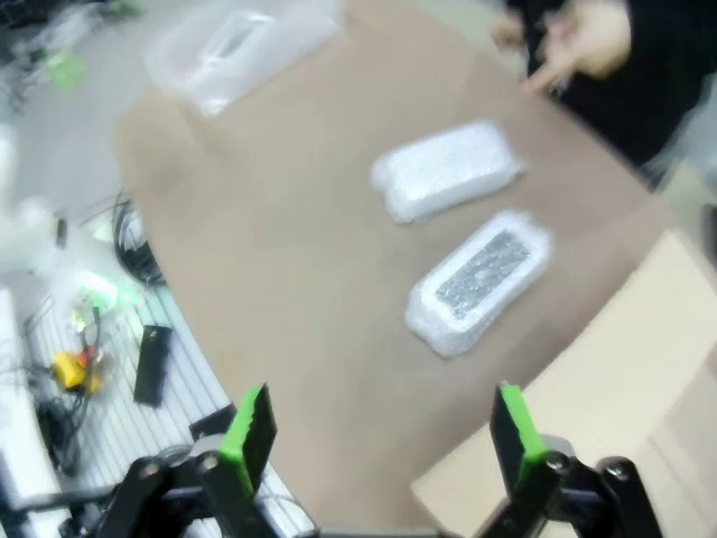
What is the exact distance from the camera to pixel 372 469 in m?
0.42

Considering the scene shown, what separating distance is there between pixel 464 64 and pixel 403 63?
0.10 m

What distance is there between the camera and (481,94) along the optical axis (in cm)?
53.7

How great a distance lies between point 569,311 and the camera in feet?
1.40

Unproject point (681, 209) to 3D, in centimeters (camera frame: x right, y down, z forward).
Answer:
(119.8, -25.6, 115.6)

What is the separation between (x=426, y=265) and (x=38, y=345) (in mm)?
910

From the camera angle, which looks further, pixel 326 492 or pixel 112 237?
pixel 112 237

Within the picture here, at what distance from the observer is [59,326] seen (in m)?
0.75

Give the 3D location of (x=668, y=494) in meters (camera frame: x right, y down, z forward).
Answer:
(0.366, 0.257, 0.328)

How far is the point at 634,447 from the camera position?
0.904ft

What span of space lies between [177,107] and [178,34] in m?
0.14

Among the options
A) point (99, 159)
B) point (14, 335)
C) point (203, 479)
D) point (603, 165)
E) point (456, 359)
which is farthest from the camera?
point (99, 159)

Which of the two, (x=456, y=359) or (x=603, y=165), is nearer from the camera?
(x=456, y=359)

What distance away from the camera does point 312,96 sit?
0.59 metres

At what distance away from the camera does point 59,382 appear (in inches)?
25.00

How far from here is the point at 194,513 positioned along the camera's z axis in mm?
91

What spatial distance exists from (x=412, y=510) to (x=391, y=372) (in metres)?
0.16

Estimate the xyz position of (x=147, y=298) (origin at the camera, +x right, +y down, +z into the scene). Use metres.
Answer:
(-0.410, 0.040, 0.715)

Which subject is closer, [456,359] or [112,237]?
[456,359]

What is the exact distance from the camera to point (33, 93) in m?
2.57

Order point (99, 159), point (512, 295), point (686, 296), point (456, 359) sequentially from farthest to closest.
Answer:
point (99, 159)
point (456, 359)
point (512, 295)
point (686, 296)

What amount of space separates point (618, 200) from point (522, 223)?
171 millimetres

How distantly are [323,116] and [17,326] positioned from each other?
928mm
